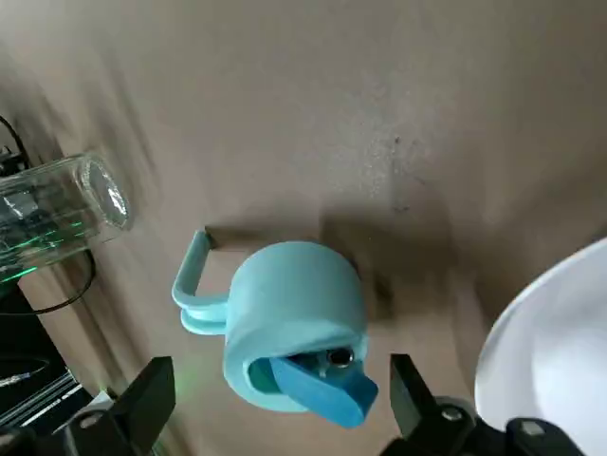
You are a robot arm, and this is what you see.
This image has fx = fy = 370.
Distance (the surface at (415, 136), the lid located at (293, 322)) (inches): 3.2
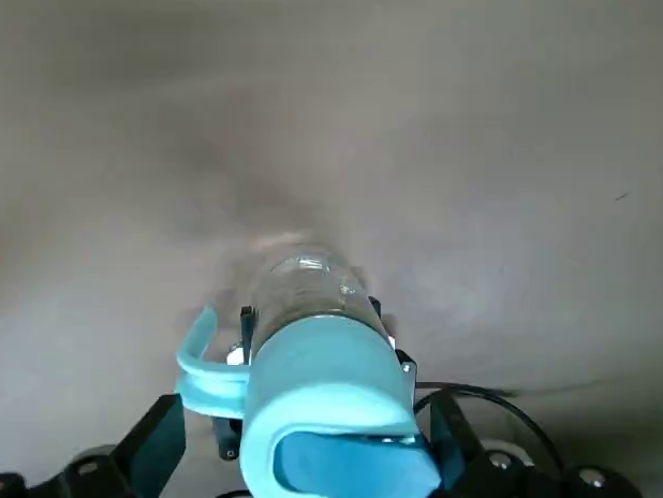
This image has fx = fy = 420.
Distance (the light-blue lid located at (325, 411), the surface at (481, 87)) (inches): 10.0
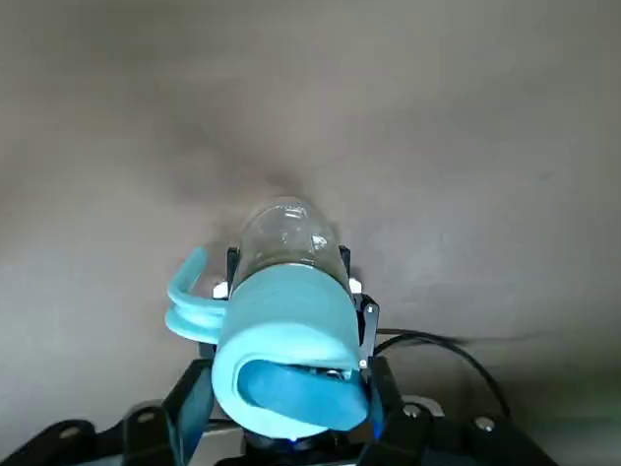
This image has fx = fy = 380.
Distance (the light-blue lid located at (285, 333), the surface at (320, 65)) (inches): 9.3
